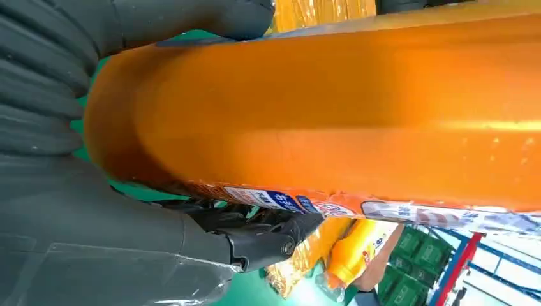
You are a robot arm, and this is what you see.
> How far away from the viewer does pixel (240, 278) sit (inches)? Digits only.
16.3
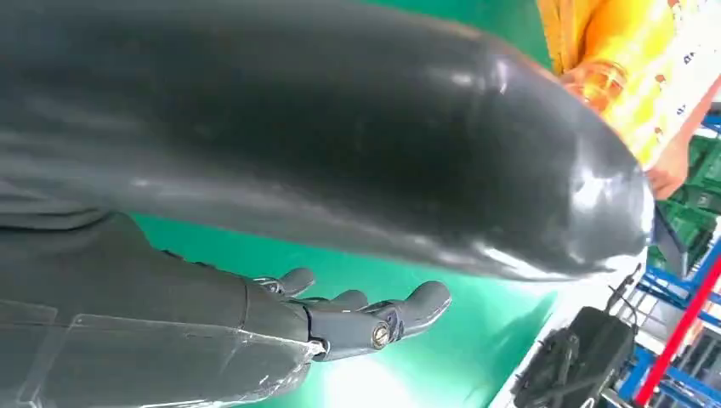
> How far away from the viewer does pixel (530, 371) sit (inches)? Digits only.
30.0
